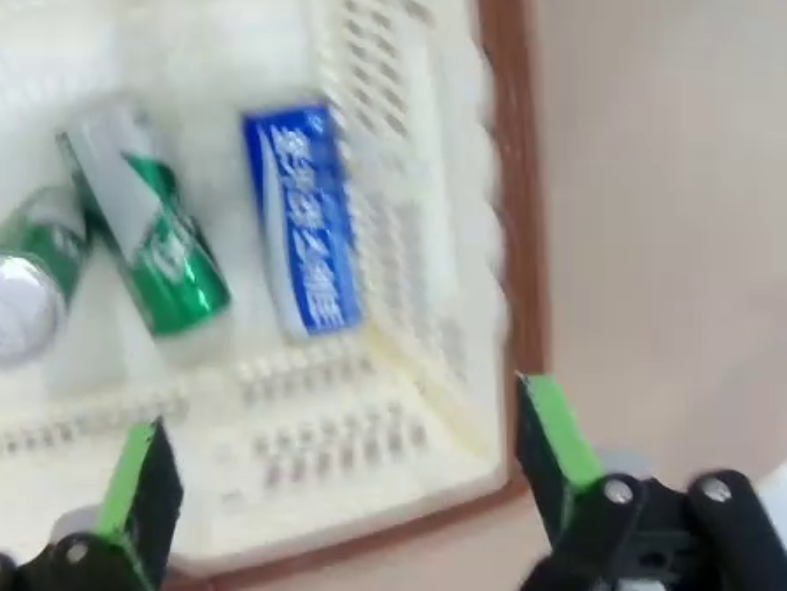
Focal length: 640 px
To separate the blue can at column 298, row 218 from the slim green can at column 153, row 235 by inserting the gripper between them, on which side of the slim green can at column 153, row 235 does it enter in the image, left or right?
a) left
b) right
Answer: b) right
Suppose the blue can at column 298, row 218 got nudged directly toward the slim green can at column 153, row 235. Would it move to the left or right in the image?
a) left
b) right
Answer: a) left
